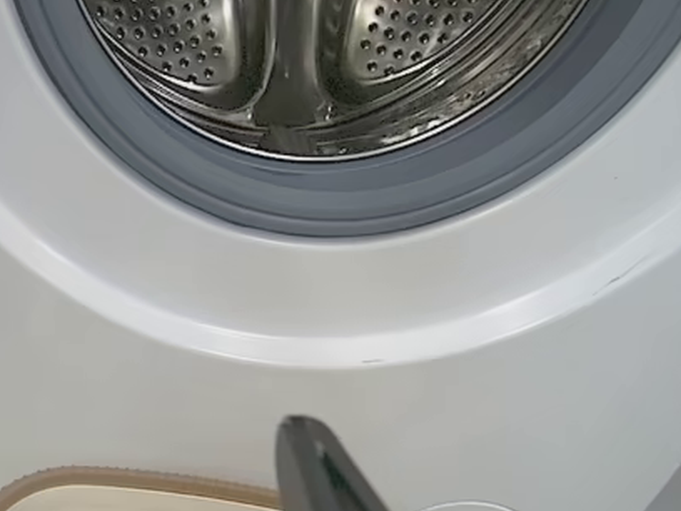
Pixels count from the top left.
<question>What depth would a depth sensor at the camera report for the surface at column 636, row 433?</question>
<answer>Relative to the camera, the surface at column 636, row 433 sits at a depth of 52.6cm.</answer>
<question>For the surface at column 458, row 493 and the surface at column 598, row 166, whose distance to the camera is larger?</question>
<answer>Seen from the camera, of the surface at column 458, row 493 and the surface at column 598, row 166 the further one is the surface at column 458, row 493.</answer>
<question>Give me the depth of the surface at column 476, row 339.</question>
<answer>The depth of the surface at column 476, row 339 is 47.5cm.</answer>
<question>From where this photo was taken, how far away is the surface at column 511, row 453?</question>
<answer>The surface at column 511, row 453 is at a depth of 52.5cm.</answer>
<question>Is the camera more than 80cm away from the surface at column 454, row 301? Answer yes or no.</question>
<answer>no</answer>
